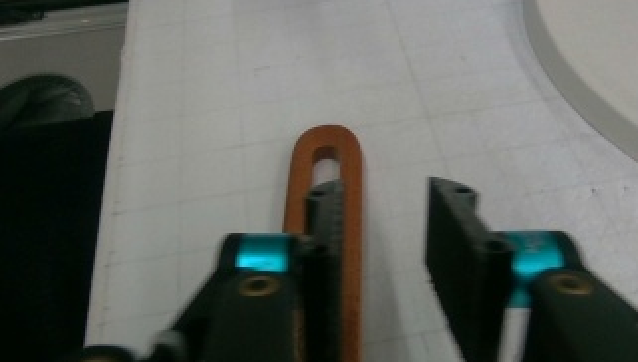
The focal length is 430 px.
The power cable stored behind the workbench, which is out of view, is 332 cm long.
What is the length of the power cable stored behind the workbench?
332 cm
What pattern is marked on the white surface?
The white surface is marked with a grid of faint lines.
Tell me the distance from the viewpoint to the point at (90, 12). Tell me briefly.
128.1 cm or so.
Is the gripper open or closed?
The gripper is open.
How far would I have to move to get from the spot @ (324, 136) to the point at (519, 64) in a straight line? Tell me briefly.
Approximately 8.9 cm.
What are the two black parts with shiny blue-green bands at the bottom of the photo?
They are the fingers of the gripper.
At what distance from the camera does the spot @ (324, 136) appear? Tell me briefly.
About 15.8 cm from the camera.
